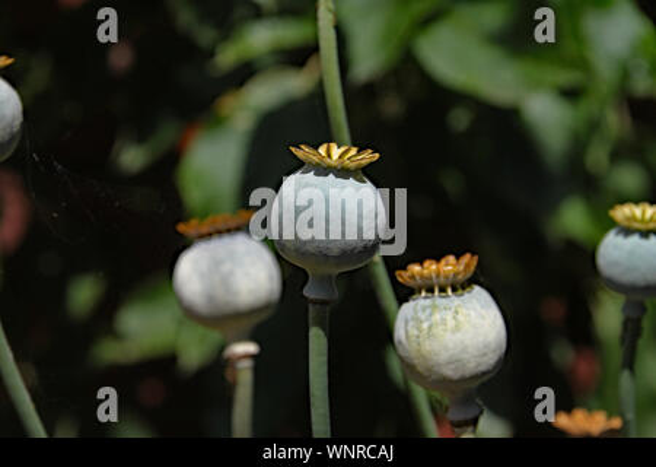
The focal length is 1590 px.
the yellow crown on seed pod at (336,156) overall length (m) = 0.03
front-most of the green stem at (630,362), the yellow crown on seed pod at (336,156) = yellow crown on seed pod
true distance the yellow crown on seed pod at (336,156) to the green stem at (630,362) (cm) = 15
